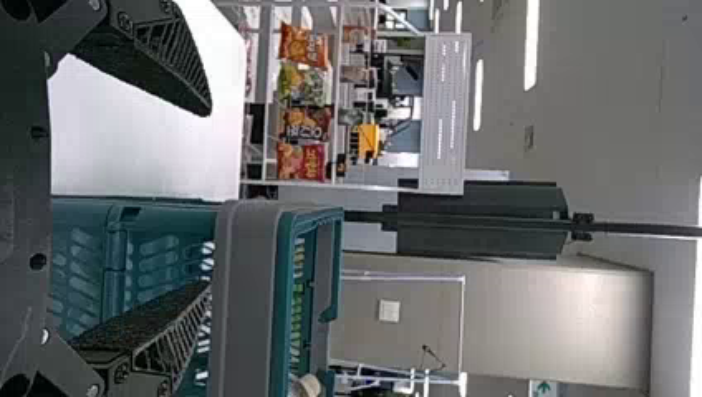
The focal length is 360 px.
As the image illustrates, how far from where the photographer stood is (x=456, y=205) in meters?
1.527

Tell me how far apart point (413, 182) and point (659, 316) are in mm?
1670

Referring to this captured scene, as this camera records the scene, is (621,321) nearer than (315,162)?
No

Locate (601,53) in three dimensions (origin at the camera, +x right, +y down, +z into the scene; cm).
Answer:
(201.1, -115.2, 284.7)

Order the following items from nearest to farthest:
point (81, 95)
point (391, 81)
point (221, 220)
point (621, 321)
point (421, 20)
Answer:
1. point (221, 220)
2. point (81, 95)
3. point (621, 321)
4. point (391, 81)
5. point (421, 20)

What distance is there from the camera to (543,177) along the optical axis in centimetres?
362.4

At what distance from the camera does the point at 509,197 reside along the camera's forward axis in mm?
1545

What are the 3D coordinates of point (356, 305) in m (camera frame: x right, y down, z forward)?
(0.036, 0.691, 2.288)

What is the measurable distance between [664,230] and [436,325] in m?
1.282

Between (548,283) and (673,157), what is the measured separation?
100.4cm

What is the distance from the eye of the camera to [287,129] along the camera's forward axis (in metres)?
1.553

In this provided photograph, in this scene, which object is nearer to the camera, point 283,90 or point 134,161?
point 134,161

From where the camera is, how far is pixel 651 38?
2.314 m

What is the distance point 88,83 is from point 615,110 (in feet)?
10.435

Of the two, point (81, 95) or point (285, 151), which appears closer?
point (81, 95)

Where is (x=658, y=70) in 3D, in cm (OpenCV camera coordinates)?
(192.8, -79.8, 223.0)

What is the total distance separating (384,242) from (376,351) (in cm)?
69.3

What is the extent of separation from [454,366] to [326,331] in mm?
1976

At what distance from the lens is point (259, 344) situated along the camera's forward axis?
26.3cm

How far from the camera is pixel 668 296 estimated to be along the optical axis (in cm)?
198.0

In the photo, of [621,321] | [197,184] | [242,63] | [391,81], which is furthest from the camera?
[391,81]

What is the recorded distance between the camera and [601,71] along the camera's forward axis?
2823 mm

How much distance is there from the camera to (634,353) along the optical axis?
6.855 ft
